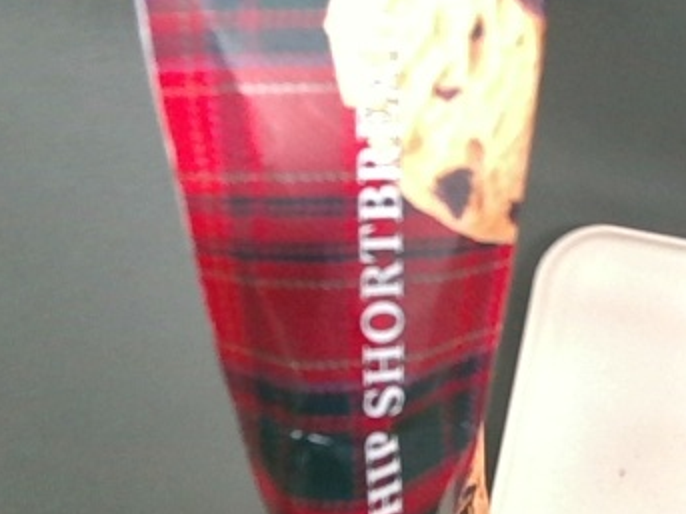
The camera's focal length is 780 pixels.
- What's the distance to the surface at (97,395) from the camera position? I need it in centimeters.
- Approx. 41.8 cm
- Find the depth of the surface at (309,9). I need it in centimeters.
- Approx. 7.7 cm
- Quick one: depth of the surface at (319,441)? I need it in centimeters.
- Approx. 8.7 cm
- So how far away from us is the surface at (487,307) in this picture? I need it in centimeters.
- Approx. 9.6 cm
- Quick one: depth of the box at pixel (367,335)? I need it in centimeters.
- Approx. 8.4 cm
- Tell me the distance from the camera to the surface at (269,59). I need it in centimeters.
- Approx. 7.8 cm
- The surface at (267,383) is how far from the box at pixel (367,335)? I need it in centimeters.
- Approx. 1.3 cm
